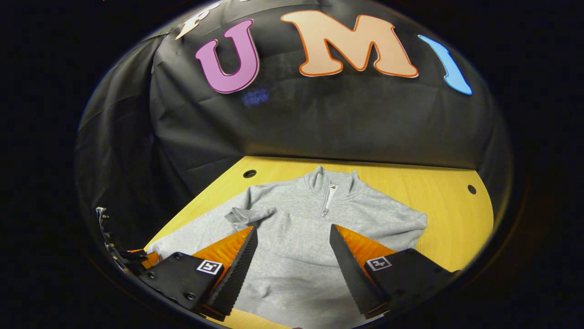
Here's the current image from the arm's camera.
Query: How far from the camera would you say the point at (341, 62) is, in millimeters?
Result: Approx. 297 millimeters.
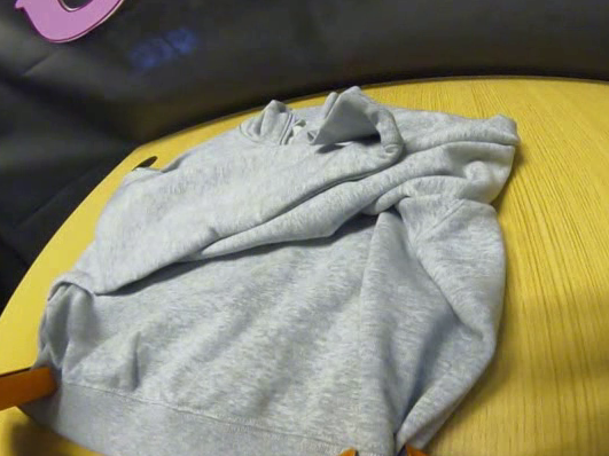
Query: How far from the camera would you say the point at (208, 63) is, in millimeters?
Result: Approx. 565 millimeters.
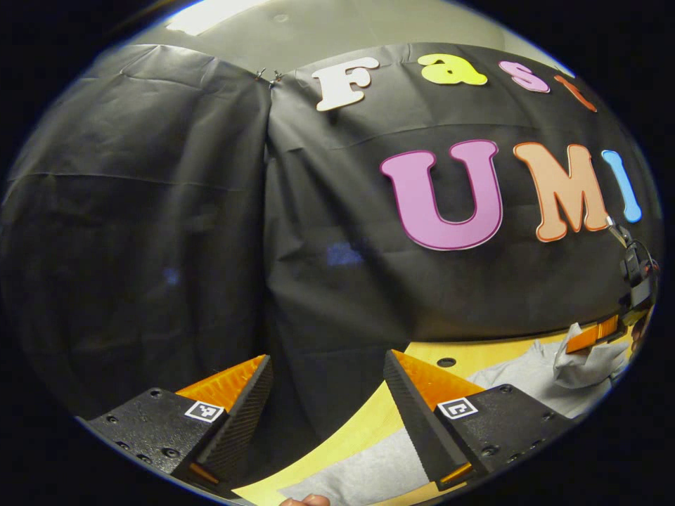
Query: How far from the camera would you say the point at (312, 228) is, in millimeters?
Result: Approx. 646 millimeters.
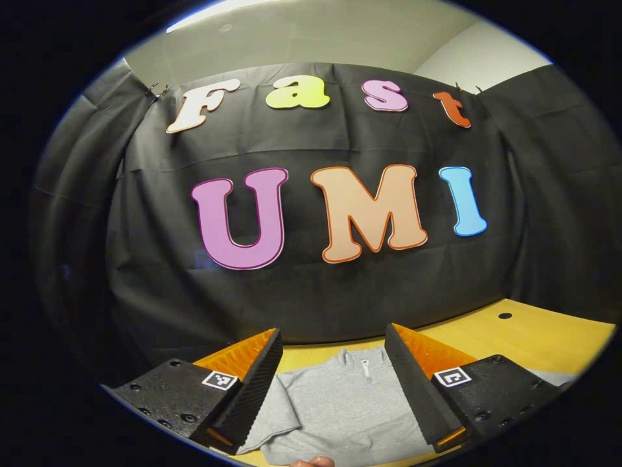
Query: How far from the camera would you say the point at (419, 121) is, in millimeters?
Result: Approx. 627 millimeters.
